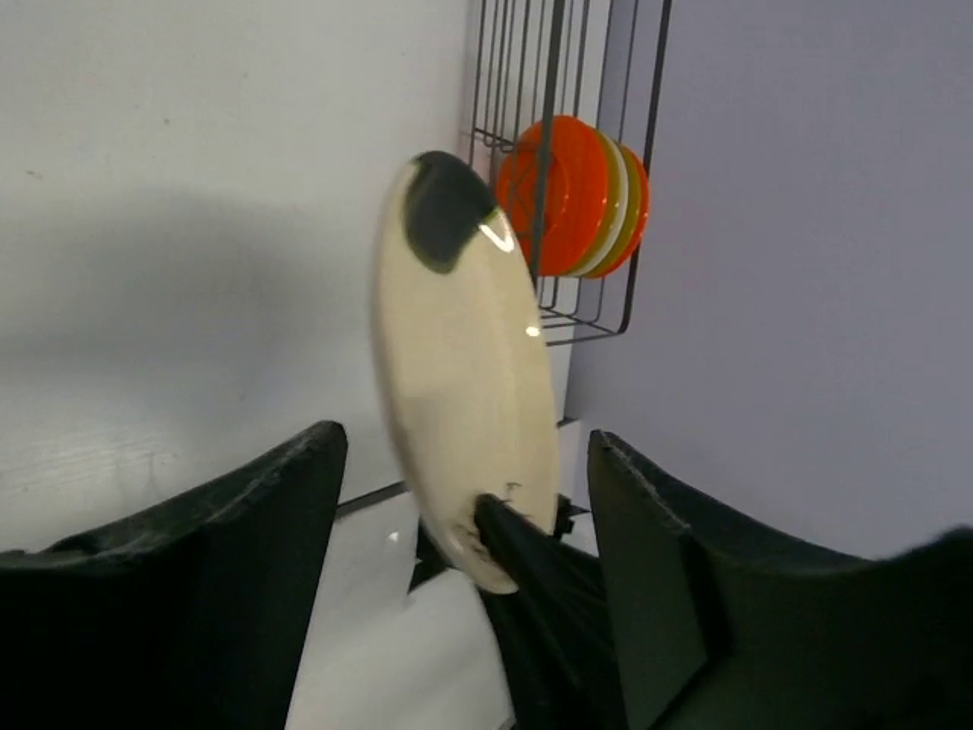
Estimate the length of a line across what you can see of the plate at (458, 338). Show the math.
Real size ≈ 14.7 cm
Opposite edges: (424, 155), (503, 591)
Size in pixels = sqrt((503 - 424)^2 + (591 - 155)^2) = 443 px
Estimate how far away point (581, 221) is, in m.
0.530
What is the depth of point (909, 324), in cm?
68.6
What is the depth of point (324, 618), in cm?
52.3
